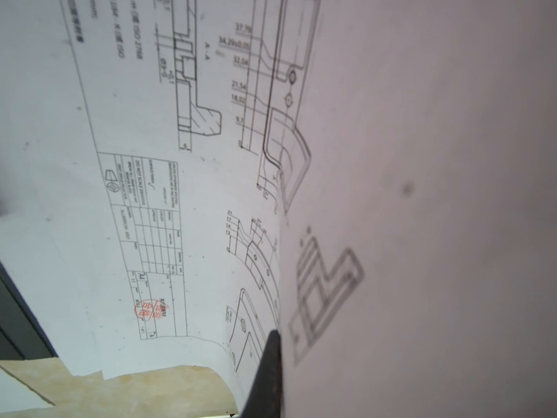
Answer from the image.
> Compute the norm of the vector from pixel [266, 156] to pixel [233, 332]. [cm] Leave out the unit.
12.4
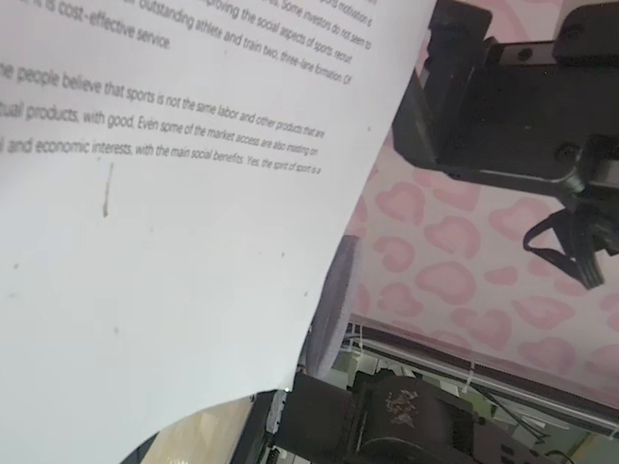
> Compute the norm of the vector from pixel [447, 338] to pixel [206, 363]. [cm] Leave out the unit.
66.5
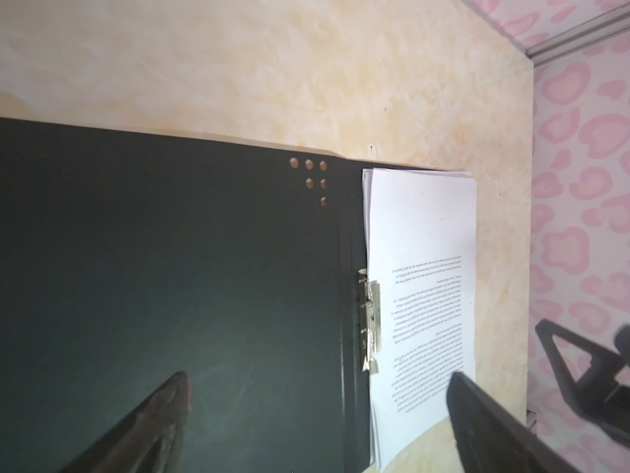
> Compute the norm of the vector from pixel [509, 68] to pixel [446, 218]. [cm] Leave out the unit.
32.7
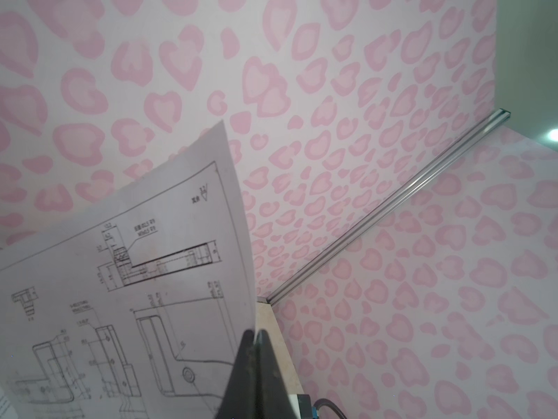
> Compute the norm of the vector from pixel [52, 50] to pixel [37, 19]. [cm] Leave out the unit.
3.0
